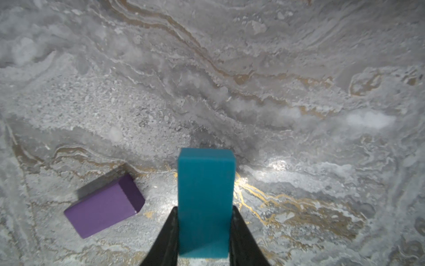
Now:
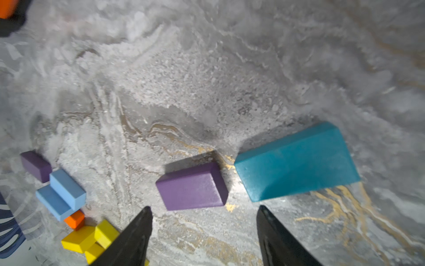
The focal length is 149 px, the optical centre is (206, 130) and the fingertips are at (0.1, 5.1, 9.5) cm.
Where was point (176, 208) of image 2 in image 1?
[92, 232]
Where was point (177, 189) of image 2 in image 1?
[89, 211]
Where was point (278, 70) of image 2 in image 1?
[162, 89]
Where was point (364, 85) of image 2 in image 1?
[216, 96]
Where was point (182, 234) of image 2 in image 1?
[108, 262]
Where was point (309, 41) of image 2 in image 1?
[177, 68]
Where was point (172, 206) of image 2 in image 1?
[86, 233]
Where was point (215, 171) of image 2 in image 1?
[126, 183]
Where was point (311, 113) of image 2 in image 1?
[191, 119]
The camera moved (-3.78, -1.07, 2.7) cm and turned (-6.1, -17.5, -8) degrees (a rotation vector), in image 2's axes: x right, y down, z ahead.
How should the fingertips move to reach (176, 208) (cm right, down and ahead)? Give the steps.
In image 1: (92, 232)
Lens distortion: small
Corrected for the turn = (92, 232) rotated by (6.1, 17.5, 8) degrees = (147, 186)
Disparity in x = 147 − 176 = -29 px
Pixels from centre = 147 − 206 = -59 px
Depth = (focal length × move right − pixels from centre × move ahead) ÷ disparity = (149 × (-3.78) − (-59) × 2.7) ÷ (-29) = (-563.22 − (-159.3)) ÷ (-29) = -403.92 ÷ (-29) = 13.9 cm
Right of the camera ≈ -2.8 cm
Down from the camera ≈ 6.8 cm
From the fingertips = (right, down, depth) − fingertips = (-2.8, 6.8, 13.9) − (0.1, 5.1, 9.5) = (-2.9, 1.7, 4.4) cm
If I closed now, would that point be between the fingertips? no
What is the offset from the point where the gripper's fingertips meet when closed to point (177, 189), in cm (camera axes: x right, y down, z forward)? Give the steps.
In image 1: (89, 211)
Lens distortion: small
Corrected for the turn = (89, 211) rotated by (6.1, 17.5, 8) degrees = (146, 170)
Disparity in x = 146 − 177 = -31 px
Pixels from centre = 146 − 206 = -60 px
Depth = (focal length × move right − pixels from centre × move ahead) ÷ disparity = (149 × (-3.78) − (-60) × 2.7) ÷ (-31) = (-563.22 − (-162)) ÷ (-31) = -401.22 ÷ (-31) = 12.9 cm
Right of the camera ≈ -2.5 cm
Down from the camera ≈ 4.8 cm
From the fingertips = (right, down, depth) − fingertips = (-2.5, 4.8, 12.9) − (0.1, 5.1, 9.5) = (-2.6, -0.3, 3.4) cm
If I closed now, would that point be between the fingertips? no
